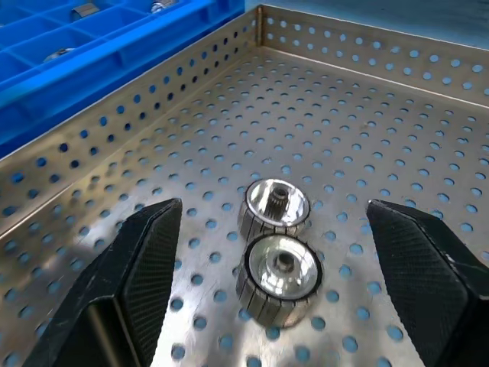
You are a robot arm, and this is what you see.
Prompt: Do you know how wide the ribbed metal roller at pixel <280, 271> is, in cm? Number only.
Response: 3.7

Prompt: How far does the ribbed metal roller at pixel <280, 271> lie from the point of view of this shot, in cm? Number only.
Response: 13.8

